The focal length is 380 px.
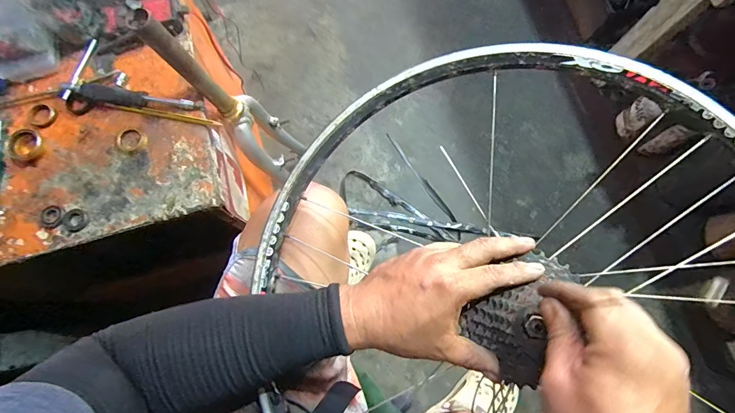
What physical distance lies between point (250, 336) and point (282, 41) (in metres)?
0.999

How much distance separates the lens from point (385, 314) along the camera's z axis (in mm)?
334

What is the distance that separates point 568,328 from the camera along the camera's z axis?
0.265 m

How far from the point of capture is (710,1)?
2.261 ft

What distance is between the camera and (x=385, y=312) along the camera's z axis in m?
0.334

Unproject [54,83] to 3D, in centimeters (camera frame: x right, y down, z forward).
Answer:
(-44.9, -17.7, 54.9)

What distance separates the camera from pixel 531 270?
1.095ft

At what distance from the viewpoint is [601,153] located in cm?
99.9

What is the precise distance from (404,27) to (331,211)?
32.74 inches

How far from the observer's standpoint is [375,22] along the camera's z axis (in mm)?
1154

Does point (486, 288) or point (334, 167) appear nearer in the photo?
point (486, 288)

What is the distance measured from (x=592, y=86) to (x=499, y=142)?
27.6cm

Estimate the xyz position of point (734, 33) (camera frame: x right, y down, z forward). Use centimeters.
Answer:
(83.7, -39.4, 83.7)

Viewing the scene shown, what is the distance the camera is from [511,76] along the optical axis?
106.7cm

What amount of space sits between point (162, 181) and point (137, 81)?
17.1cm

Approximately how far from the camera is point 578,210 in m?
1.038

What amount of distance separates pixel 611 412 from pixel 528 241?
0.164 metres

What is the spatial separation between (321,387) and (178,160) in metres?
0.359

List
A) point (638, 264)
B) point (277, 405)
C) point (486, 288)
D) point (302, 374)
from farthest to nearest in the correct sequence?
1. point (638, 264)
2. point (302, 374)
3. point (277, 405)
4. point (486, 288)

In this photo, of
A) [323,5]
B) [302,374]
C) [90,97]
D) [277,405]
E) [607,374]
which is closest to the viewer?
[607,374]

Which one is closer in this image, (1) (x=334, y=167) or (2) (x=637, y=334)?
(2) (x=637, y=334)

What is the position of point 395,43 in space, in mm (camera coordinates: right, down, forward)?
(84, -479, 1098)

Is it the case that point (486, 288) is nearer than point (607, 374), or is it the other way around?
point (607, 374)
